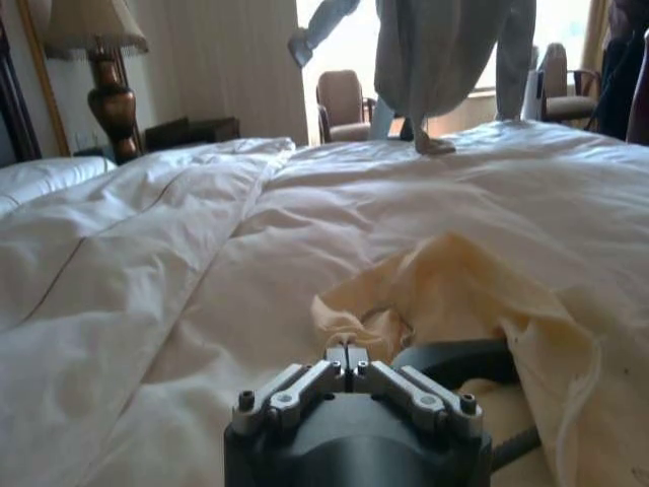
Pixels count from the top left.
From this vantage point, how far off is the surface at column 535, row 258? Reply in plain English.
I'd say 0.456 m.

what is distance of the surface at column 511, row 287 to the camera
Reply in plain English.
0.342 m.

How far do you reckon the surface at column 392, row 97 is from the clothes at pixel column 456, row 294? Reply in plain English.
Approximately 0.862 m.

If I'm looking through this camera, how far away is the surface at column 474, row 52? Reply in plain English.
Estimated at 1.076 m.

